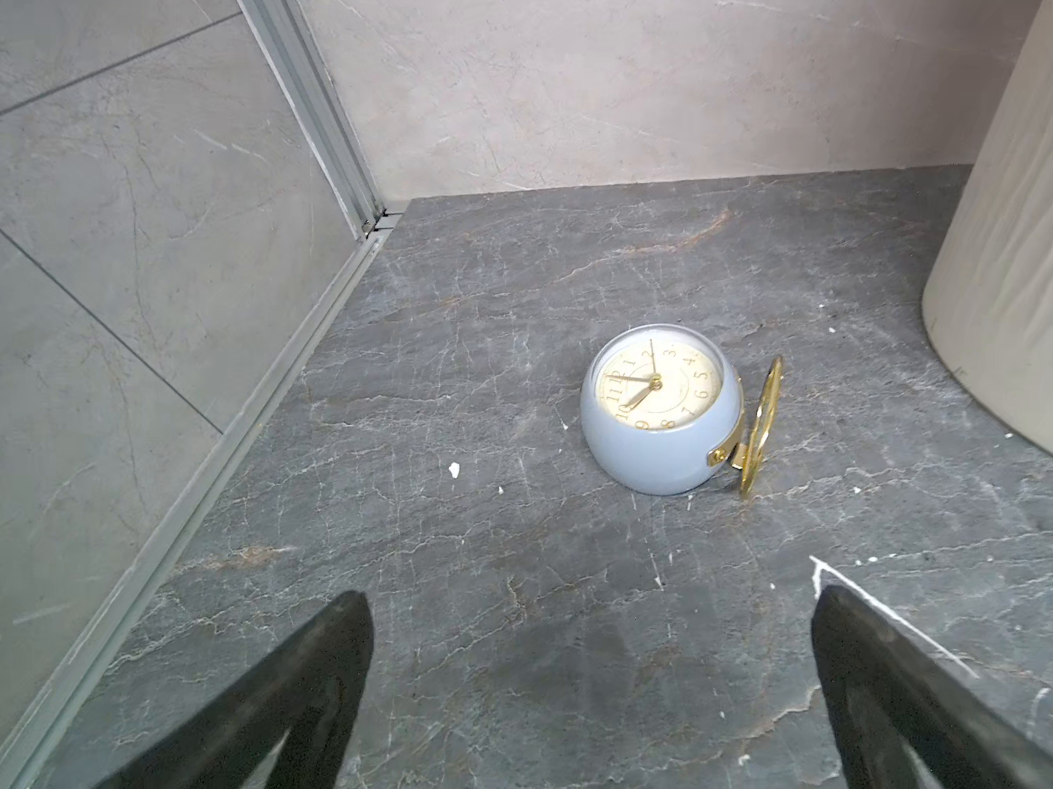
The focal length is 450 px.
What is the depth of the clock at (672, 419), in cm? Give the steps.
Actual size ≈ 8.7 cm
Opposite edges: (651, 494), (698, 332)
Apparent size = √((698 - 651)² + (494 - 332)²) = 169 px
Depth = focal length × actual size / apparent size = 450 × 8.7 / 169 = 23.2 cm
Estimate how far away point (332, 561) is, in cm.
24.6
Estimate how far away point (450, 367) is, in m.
0.334
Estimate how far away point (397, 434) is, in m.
0.298
